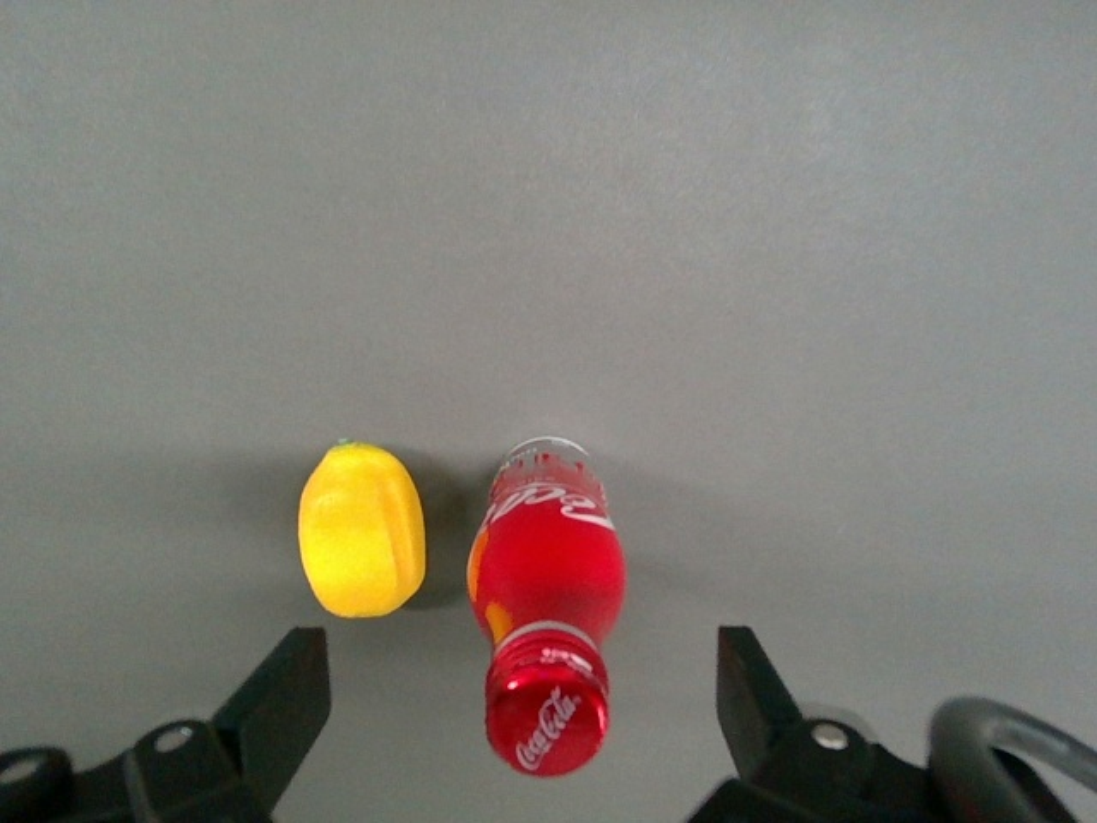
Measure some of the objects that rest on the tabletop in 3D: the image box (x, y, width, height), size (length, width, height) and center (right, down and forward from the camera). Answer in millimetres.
1. red coca-cola bottle: [468, 437, 158, 340]; [41, 37, 183]; [-2, 38, 222] mm

